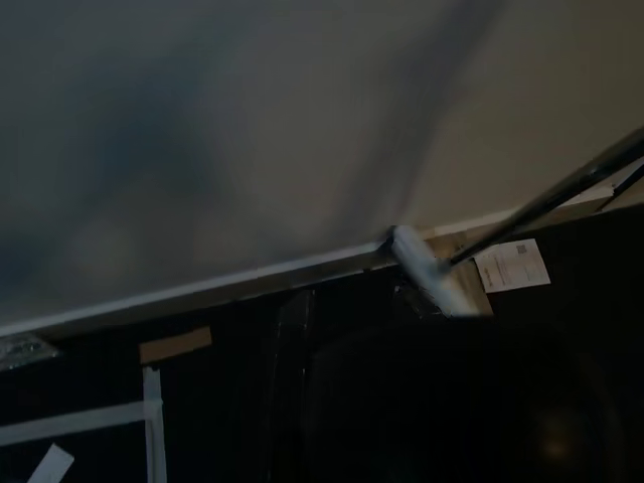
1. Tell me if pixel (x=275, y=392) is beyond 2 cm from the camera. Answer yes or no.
yes
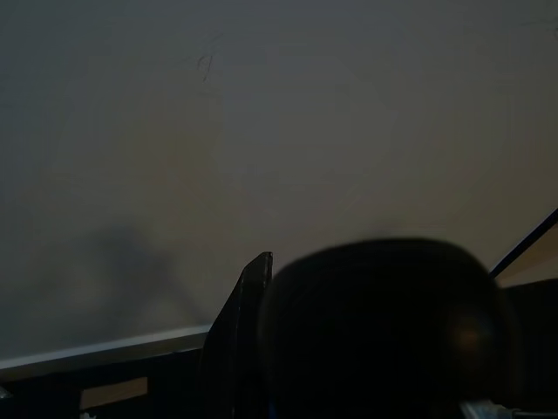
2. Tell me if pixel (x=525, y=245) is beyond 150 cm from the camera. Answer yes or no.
no
